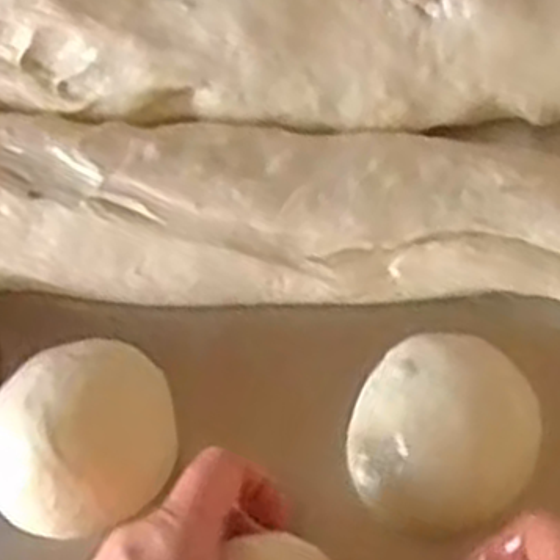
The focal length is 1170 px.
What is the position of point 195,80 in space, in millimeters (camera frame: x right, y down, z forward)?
(-38, -91, 533)

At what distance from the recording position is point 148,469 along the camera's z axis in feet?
1.640

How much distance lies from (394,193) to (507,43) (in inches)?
3.49

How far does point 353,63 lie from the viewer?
0.529 m

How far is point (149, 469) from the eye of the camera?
0.501 metres

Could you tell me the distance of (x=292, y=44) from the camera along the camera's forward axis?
533 millimetres

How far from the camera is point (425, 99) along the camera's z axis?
53.2 centimetres

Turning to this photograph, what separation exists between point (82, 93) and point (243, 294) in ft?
0.395

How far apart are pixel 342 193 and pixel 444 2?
0.100 metres

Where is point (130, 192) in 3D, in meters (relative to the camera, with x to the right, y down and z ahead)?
(-0.064, -0.038, 0.513)

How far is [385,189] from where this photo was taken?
20.00 inches

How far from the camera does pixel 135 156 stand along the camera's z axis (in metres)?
0.521

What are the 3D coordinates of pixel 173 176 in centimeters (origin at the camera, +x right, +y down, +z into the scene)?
(-4.6, -4.5, 51.4)

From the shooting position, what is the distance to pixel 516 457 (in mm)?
486

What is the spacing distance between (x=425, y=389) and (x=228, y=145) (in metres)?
0.141

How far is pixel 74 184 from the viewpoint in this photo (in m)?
0.521

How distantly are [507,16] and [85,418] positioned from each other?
25.3 centimetres

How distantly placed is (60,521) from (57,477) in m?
0.025
